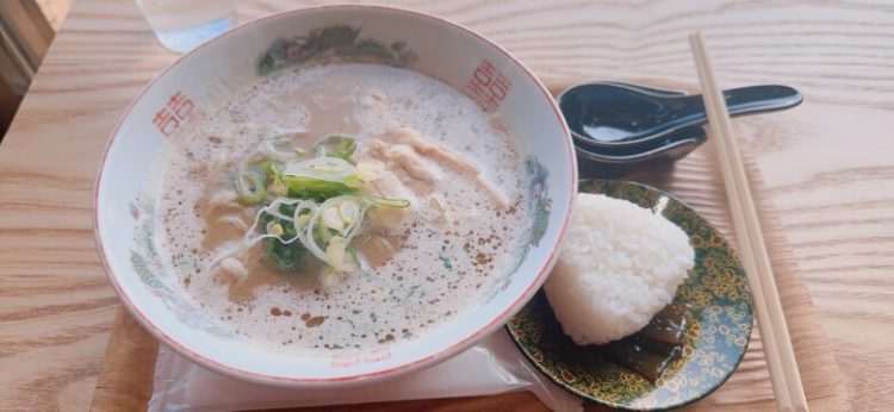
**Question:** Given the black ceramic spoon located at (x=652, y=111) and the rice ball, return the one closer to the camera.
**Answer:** The rice ball is closer.

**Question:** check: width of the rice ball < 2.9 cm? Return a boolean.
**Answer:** False

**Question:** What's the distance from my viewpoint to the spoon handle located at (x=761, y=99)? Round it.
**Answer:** About 50 cm from the camera.

